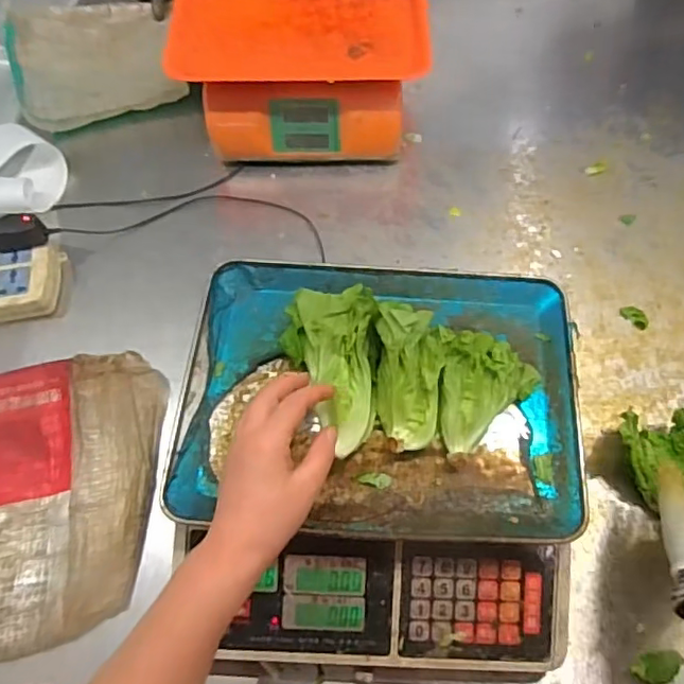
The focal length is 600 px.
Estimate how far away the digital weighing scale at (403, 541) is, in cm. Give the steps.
Edge pixels: (164, 477), (586, 477)
Real size ≈ 37.3 cm
Apparent size = 586 − 164 = 422 px
Distance = focal length × real size / apparent size = 600 × 37.3 / 422 = 53.0 cm
